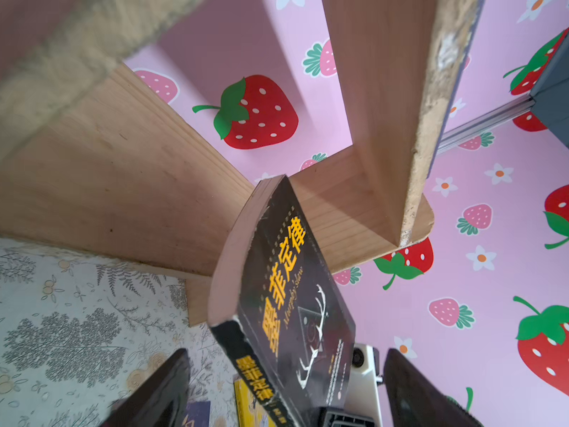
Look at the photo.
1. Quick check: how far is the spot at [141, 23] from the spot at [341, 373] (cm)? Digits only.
28.8
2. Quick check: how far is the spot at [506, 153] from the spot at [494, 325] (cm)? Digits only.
44.4
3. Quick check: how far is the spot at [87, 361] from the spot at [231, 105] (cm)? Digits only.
44.1
